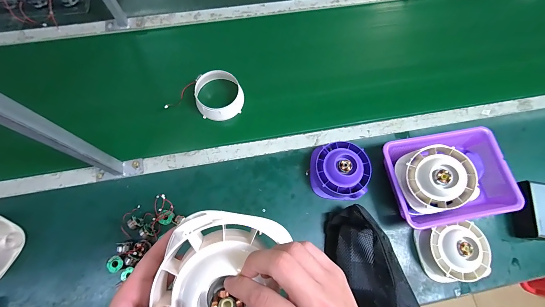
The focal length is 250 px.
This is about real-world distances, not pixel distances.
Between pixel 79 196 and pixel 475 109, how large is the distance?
1.04 metres

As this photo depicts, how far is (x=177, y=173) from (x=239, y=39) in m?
0.45

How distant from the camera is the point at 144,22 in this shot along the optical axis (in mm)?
737

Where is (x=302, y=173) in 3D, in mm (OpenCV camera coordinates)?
(73, 50, 632)

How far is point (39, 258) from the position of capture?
21.96 inches

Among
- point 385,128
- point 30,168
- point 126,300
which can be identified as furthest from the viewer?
point 30,168

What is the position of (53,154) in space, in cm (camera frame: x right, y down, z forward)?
(-66.7, 0.4, 77.4)

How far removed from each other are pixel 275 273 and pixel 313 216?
439mm

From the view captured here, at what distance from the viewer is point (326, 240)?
1.884 ft

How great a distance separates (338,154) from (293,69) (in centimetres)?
37.9

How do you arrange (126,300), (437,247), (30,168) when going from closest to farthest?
1. (126,300)
2. (437,247)
3. (30,168)

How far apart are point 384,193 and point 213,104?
514 mm

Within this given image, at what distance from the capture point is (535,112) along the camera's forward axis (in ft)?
2.28

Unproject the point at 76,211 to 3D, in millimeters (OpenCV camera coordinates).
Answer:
(-454, 133, 589)

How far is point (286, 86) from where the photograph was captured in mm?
849

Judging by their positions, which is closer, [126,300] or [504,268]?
[126,300]

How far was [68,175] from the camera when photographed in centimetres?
60.4

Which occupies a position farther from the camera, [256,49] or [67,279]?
[256,49]

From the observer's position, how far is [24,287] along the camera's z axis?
0.54 metres

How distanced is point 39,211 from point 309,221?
2.043 feet

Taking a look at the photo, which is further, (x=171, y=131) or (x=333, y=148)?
(x=171, y=131)

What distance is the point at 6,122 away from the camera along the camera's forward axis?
1.109 ft

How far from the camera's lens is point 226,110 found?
64.1 centimetres
